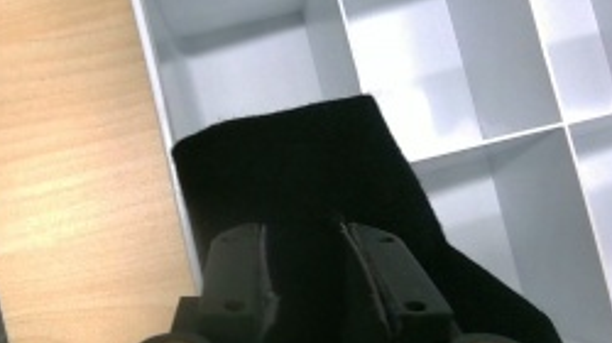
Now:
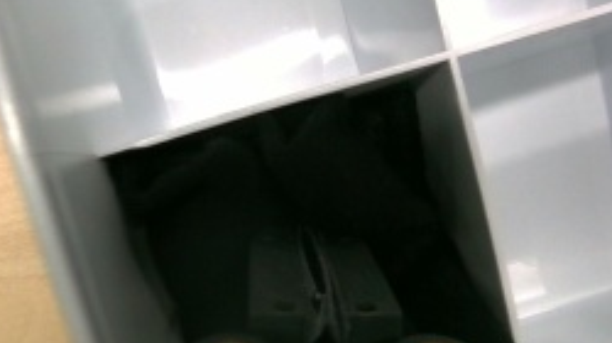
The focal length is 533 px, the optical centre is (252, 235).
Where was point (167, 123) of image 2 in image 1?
hidden
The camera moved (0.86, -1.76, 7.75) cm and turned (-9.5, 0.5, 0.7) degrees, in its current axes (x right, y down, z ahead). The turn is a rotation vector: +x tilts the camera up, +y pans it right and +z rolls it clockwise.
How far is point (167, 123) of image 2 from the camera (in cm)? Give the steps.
In image 1: hidden, so can't triangulate
Depth by eye ≈ 13.7 cm
